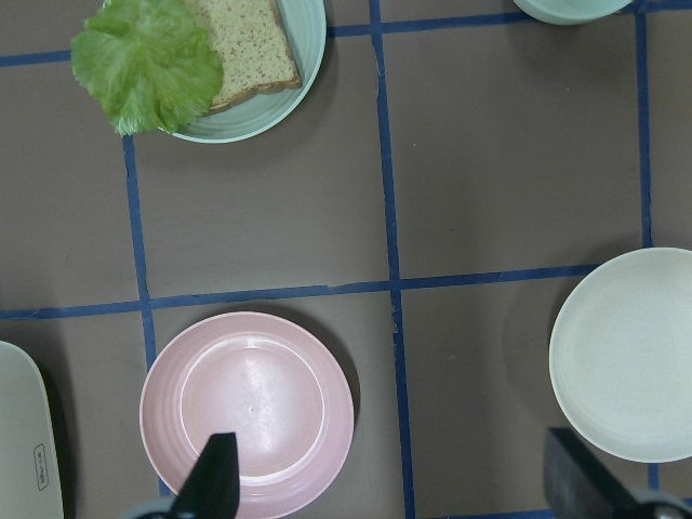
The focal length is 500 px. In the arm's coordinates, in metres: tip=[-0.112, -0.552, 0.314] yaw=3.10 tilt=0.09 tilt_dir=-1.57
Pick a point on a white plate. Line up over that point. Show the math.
White plate: at (621, 341)
Where the gripper would land: (366, 310)
Offset right in the image ≈ 0.245 m
Offset up in the image ≈ -0.034 m
Image right, in the arm's axes = (cos(yaw), sin(yaw)) = (cos(3.10), sin(3.10)) = (-0.999, 0.042)
Image up, in the arm's axes = (-sin(yaw), cos(yaw)) = (-0.042, -0.999)
Move = offset right × image right + offset up × image up = 0.245 × (-0.999, 0.042) + (-0.034) × (-0.042, -0.999) = (-0.243, 0.044) m
New position = tip + move = (-0.112, -0.552) + (-0.243, 0.044) = (-0.355, -0.508) m
Distance to move = √((-0.243)² + 0.044²) = 0.247 m
Lined up before the move (within 0.02 m)? 0.247 ≥ 0.02, so no
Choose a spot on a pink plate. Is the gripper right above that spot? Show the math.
Pink plate: at (245, 373)
Where the gripper would land: (366, 310)
Offset right in the image ≈ -0.120 m
Offset up in the image ≈ -0.060 m
Image right, in the arm's axes = (cos(yaw), sin(yaw)) = (cos(3.10), sin(3.10)) = (-0.999, 0.042)
Image up, in the arm's axes = (-sin(yaw), cos(yaw)) = (-0.042, -0.999)
Move = offset right × image right + offset up × image up = -0.120 × (-0.999, 0.042) + (-0.060) × (-0.042, -0.999) = (0.122, 0.055) m
New position = tip + move = (-0.112, -0.552) + (0.122, 0.055) = (0.010, -0.497) m
Distance to move = √(0.122² + 0.055²) = 0.134 m
Lined up (within 0.02 m)? 0.134 ≥ 0.02, so no
